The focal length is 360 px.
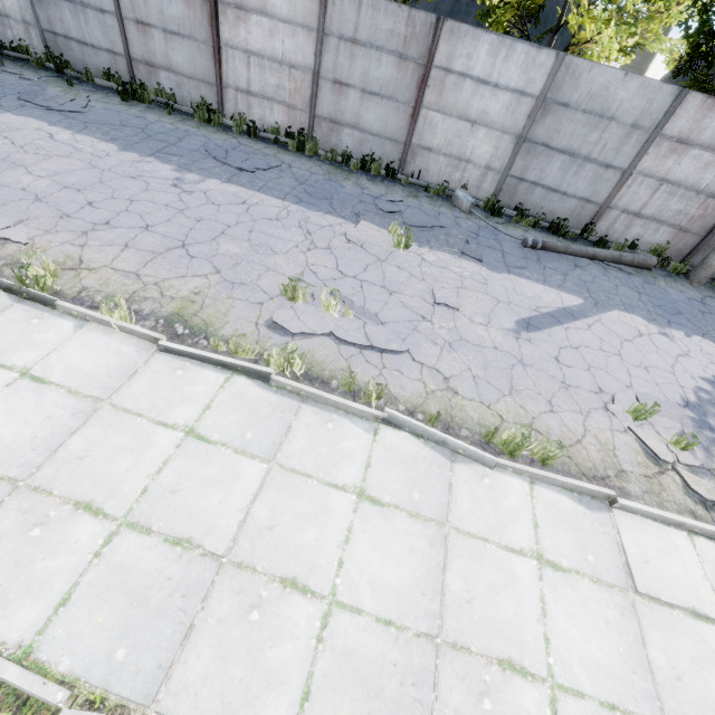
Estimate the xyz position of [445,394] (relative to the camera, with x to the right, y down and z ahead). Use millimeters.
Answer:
(1263, 539, 5148)

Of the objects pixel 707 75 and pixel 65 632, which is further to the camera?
pixel 707 75

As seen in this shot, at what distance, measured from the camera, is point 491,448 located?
4.65 m

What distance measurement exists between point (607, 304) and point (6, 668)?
10.4 m

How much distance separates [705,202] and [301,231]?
36.4 feet

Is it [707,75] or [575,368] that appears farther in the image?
[707,75]

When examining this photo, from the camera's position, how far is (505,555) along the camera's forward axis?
3.73m

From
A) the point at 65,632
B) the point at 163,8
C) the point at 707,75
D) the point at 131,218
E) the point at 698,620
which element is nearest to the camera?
the point at 65,632

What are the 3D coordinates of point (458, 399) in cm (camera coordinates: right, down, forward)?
(145, 60, 514)

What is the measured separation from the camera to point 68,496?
328cm

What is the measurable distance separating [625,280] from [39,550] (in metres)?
12.0

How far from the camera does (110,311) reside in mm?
4938

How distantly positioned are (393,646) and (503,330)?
5.20m

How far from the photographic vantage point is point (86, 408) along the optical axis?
3900 mm

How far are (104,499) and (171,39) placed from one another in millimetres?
13179

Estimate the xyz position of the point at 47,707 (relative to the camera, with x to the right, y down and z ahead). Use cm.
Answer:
(-208, 235, 240)

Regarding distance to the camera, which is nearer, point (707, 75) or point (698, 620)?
point (698, 620)

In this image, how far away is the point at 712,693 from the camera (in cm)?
325

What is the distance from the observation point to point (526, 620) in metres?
3.35

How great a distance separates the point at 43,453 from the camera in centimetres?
349

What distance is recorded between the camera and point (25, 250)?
5426 mm

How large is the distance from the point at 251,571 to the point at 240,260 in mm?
4986

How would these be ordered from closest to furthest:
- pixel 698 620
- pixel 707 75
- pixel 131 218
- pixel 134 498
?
pixel 134 498
pixel 698 620
pixel 131 218
pixel 707 75
